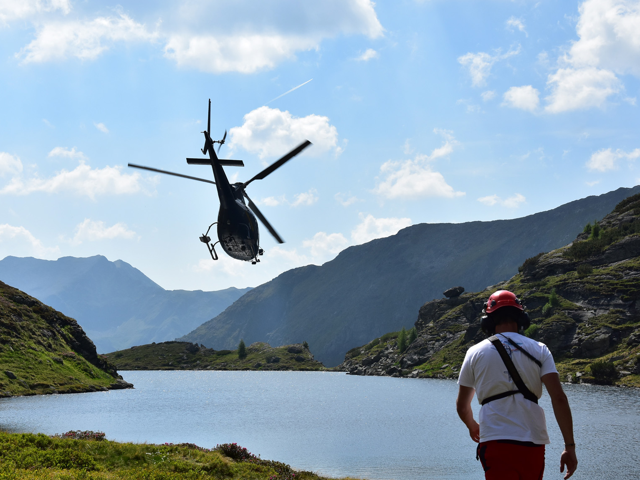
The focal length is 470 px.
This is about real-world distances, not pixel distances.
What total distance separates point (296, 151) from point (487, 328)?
820 inches

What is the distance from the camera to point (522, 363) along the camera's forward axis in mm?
6400

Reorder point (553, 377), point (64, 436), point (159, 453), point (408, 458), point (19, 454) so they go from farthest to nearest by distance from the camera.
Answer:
point (408, 458)
point (64, 436)
point (159, 453)
point (19, 454)
point (553, 377)

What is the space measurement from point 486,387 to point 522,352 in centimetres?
70

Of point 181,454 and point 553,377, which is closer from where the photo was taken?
point 553,377

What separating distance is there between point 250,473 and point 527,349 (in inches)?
921

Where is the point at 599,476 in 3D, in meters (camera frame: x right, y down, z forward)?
(19.50, 16.46, 32.55)

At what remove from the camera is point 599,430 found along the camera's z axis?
163 ft

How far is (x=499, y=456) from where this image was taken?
6.36m

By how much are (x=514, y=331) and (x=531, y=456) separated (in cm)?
172

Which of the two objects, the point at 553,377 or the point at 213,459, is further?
the point at 213,459

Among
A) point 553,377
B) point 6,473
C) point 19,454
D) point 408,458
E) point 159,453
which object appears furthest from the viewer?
point 408,458

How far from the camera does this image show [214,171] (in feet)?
89.6

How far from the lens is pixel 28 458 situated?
21.6 metres

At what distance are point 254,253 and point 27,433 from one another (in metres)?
15.6

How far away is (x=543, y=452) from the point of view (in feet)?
21.0

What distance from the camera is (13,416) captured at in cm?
5384

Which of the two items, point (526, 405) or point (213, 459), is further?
point (213, 459)

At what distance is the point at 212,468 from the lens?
2528 cm

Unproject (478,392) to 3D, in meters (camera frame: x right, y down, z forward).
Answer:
(2.24, 2.15, 6.62)

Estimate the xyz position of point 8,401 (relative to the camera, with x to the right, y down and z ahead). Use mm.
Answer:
(-47102, 24388, 70830)

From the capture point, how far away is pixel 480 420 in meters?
6.90

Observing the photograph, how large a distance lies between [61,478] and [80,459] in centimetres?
560
